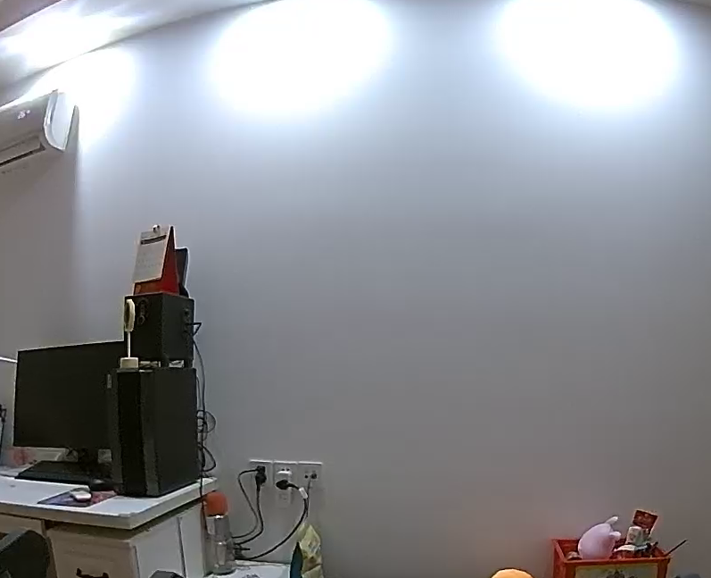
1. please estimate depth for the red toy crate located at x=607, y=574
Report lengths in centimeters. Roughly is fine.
120
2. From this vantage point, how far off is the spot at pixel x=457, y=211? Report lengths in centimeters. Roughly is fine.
168
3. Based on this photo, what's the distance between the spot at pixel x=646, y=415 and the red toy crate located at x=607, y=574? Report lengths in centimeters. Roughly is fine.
51
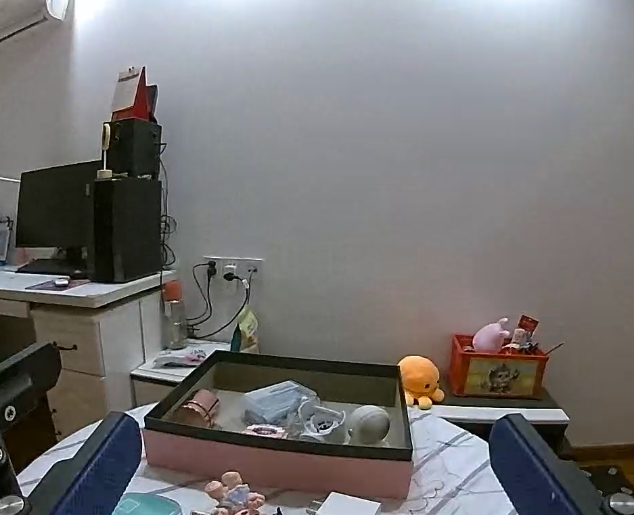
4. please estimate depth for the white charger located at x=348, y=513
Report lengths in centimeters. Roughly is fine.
30
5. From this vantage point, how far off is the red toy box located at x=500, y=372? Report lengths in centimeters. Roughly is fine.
123
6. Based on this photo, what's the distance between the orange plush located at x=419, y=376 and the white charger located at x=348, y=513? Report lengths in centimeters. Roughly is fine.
94
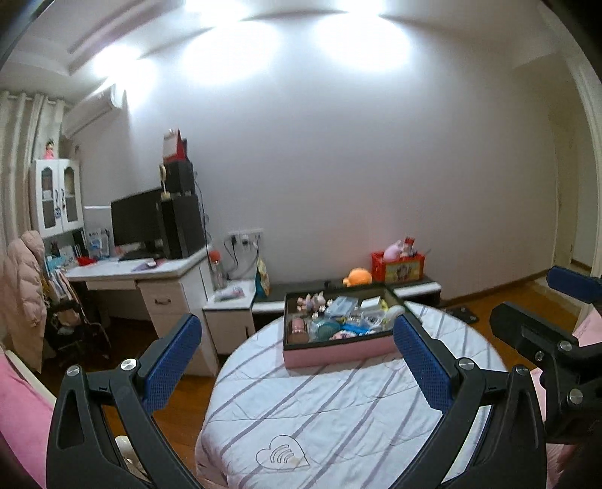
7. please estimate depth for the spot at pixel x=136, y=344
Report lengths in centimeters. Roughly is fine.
148
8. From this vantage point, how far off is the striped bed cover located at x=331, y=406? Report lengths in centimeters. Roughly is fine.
29
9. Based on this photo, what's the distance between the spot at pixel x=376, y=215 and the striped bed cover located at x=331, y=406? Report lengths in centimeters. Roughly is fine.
136
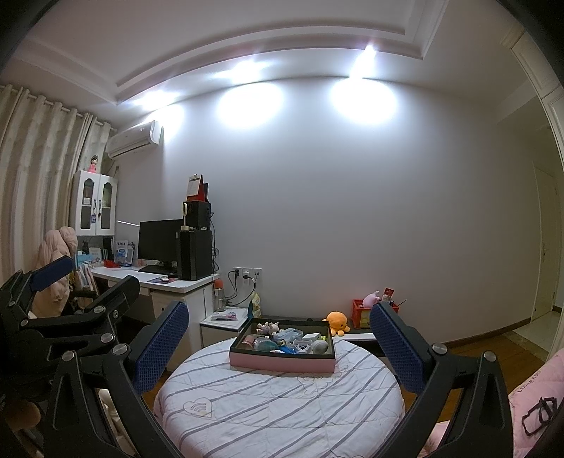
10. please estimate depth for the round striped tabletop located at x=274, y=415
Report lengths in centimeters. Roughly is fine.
32
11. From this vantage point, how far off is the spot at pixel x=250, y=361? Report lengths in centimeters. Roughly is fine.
49
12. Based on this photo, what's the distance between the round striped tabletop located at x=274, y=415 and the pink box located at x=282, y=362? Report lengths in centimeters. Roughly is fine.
17
